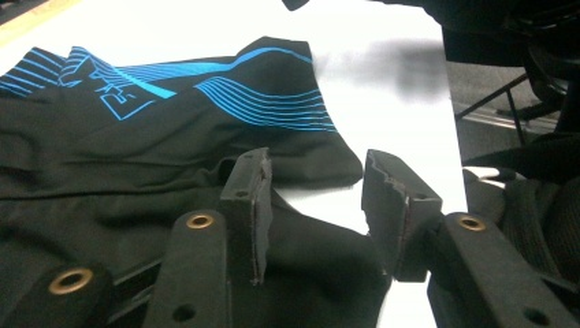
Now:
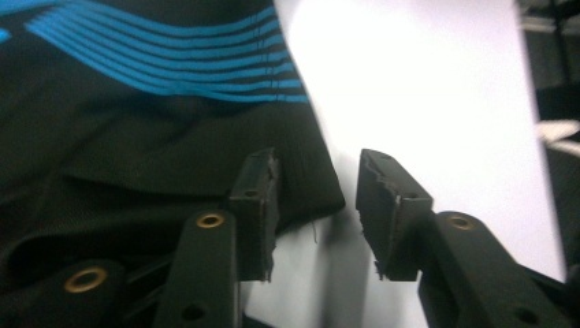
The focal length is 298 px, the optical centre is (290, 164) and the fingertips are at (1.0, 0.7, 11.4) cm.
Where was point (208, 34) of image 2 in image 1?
[281, 98]
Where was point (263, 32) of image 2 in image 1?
[312, 99]
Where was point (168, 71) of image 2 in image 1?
[261, 115]
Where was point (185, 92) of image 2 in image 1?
[271, 124]
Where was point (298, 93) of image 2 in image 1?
[334, 129]
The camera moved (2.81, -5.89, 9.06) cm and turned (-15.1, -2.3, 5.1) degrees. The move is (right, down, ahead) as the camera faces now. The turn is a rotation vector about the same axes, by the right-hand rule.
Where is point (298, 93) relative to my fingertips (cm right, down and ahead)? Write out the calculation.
Match in image 1: (334, 129)
Lens distortion: small
Corrected for the turn = (334, 129) rotated by (15.1, 2.3, -5.1) degrees = (343, 40)
Shift in y = 40 - 93 = -53 px
Pixels from centre = 40 - 164 = -124 px
Depth = (focal length × move down - pixels from centre × move ahead) / shift = (298 × (-5.89) - (-124) × 9.06) / (-53) = (-1755.22 - (-1123.44)) / (-53) = -631.78 / (-53) = 11.9 cm
Right of the camera = (x - centre x) × depth / focal length = (298 - 290) × 11.9 / 298 = 0.3 cm
Down from the camera = (y - centre y) × depth / focal length = (93 - 164) × 11.9 / 298 = -2.8 cm
From the fingertips = (right, down, depth) - fingertips = (0.3, -2.8, 11.9) - (1.0, 0.7, 11.4) = (-0.7, -3.5, 0.5) cm
Between the fingers? no
